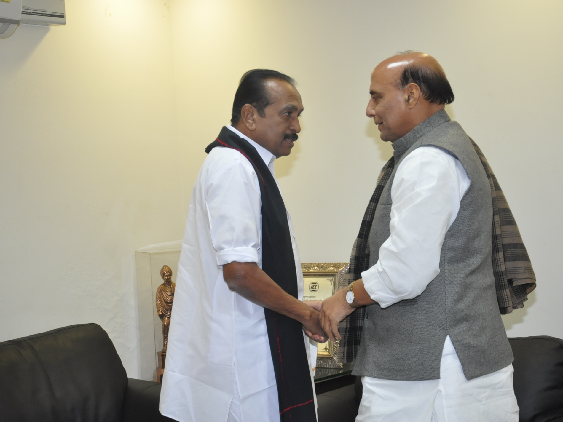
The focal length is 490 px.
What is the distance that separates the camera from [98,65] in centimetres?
298

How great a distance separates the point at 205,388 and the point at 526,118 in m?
1.90

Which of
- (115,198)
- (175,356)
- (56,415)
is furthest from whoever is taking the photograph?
(115,198)

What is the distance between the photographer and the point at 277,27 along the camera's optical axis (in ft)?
10.2

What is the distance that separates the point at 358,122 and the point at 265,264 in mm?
1538

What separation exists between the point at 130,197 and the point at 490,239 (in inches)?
90.3

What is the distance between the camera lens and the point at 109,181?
2976mm

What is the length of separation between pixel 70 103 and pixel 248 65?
113 centimetres

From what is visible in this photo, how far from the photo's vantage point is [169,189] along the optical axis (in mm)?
3403

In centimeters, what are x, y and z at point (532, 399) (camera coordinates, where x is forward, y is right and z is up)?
(194, 100, -76)

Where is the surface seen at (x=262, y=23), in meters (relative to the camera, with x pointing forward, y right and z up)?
(3.17, -0.12, 1.22)

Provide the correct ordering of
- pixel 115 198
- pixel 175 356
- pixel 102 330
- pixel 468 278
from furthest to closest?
pixel 115 198 → pixel 102 330 → pixel 175 356 → pixel 468 278

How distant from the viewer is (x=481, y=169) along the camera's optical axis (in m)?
1.43

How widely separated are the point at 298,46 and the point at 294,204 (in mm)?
985

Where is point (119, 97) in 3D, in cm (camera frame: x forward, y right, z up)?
(308, -102, 71)

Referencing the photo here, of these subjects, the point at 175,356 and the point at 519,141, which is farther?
the point at 519,141

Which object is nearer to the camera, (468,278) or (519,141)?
(468,278)

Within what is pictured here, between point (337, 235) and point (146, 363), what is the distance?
57.9 inches

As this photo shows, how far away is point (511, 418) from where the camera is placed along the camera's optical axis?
4.52 feet

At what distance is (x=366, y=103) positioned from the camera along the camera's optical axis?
9.12ft

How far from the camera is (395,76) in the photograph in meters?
1.57

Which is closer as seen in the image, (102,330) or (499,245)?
(499,245)

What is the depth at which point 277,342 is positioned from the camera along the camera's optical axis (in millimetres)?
1511
